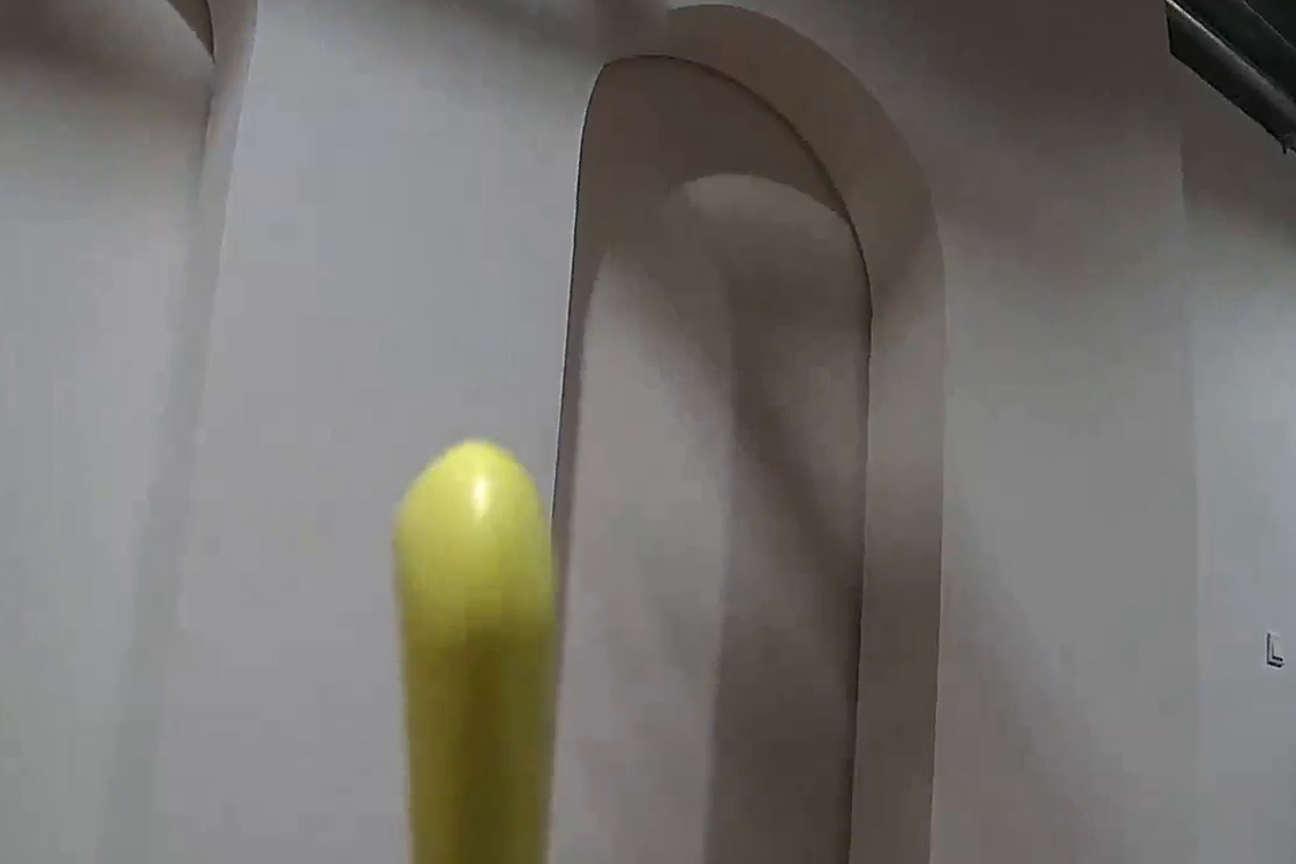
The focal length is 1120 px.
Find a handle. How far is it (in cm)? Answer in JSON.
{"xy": [473, 532], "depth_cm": 7.4}
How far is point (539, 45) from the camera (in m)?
1.596
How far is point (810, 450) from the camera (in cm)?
205.7
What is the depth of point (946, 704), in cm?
189.0
